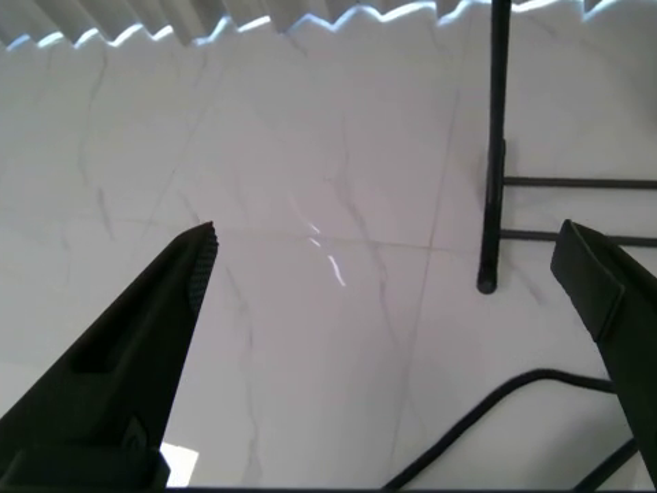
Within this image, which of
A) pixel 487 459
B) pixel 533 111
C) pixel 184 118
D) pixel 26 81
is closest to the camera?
pixel 487 459

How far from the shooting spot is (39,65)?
1626 millimetres

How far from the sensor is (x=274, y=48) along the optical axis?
1.366 meters

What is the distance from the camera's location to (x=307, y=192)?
3.607ft

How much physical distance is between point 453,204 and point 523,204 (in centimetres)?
15.1

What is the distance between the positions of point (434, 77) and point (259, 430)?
0.967m

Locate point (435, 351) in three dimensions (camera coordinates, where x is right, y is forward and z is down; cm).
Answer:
(20.9, 85.1, 20.4)

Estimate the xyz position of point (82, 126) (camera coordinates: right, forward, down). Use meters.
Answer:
(-0.768, 1.422, -0.375)

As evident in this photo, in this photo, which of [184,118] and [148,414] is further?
[184,118]

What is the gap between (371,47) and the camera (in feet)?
4.191

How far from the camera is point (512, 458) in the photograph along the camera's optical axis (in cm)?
74.0

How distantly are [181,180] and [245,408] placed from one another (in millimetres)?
644

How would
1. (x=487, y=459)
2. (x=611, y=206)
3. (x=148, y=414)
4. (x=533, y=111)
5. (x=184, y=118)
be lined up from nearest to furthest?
(x=148, y=414)
(x=487, y=459)
(x=611, y=206)
(x=533, y=111)
(x=184, y=118)

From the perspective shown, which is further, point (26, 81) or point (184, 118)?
point (26, 81)

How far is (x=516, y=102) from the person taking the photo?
1082 mm

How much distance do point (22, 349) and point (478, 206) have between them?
3.699ft

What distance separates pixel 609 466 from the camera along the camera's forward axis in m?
0.692

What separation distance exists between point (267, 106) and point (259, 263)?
495 millimetres

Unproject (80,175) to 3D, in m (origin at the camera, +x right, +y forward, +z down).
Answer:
(-0.722, 1.323, -0.205)

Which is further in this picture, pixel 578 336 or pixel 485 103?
pixel 485 103

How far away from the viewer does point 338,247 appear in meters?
1.009

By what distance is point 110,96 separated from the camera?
145.3 centimetres

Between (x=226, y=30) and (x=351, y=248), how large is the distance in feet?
3.022
